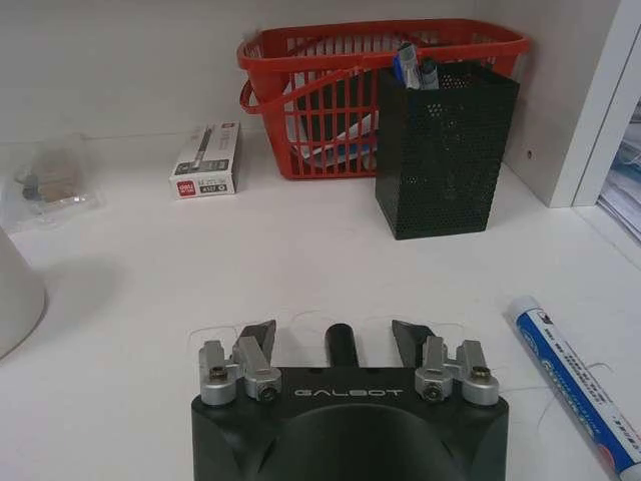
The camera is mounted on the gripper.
The spot at pixel (168, 108) lies at roughly 49.7 cm from the camera.
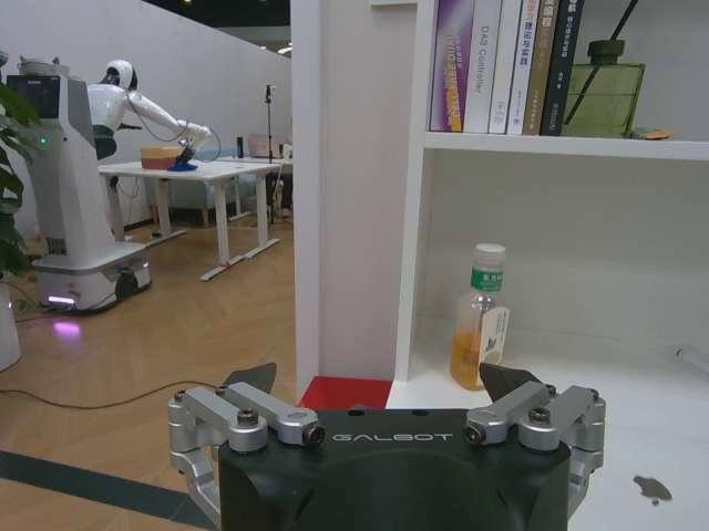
The spot at pixel (17, 370) lies at roughly 193.6 cm from the camera.
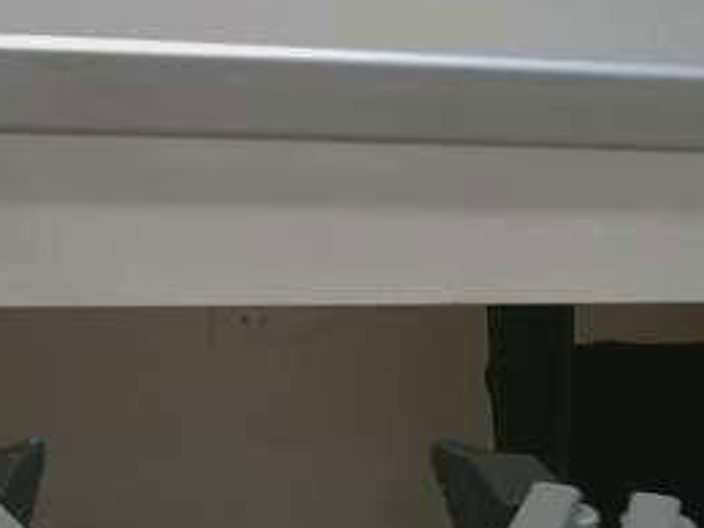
The spot at pixel (634, 44) lies at roughly 26.1 cm from the camera.
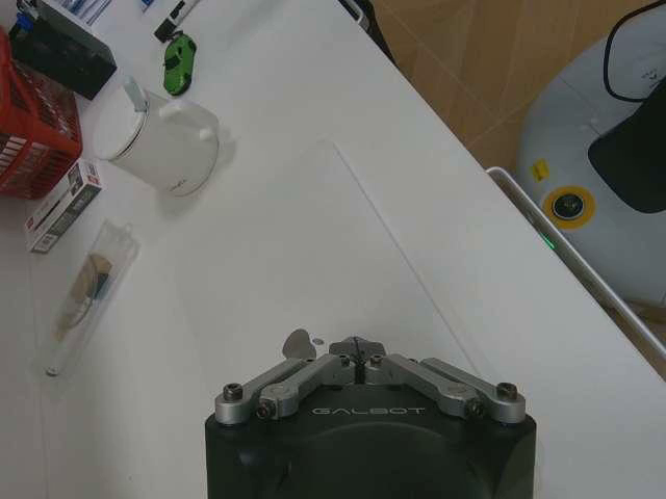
The spot at pixel (60, 455) lies at roughly 47.0 cm from the camera.
